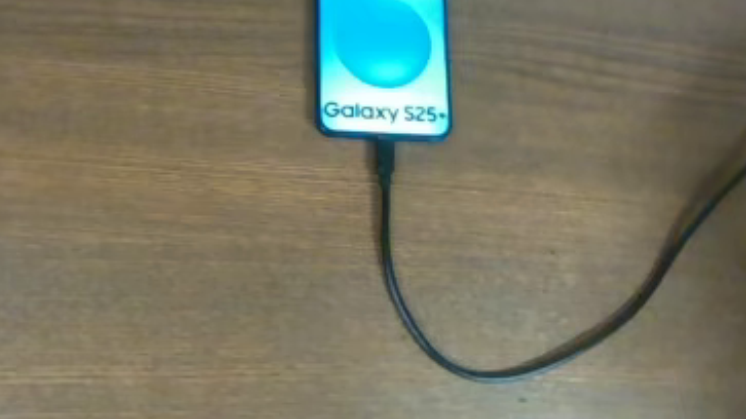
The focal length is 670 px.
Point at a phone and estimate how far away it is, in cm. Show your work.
Pixel: (383, 1)
Endpoints: (318, 19), (447, 17)
Span in pixels = sqrt((447 - 318)^2 + (19 - 17)^2) = 129 px
Physical span ≈ 7.5 cm
Depth = focal length * physical span / span in pixels = 670 * 7.5 / 129 = 39.0 cm
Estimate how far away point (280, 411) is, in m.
0.339
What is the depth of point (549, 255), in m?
0.376
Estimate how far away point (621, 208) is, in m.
0.388
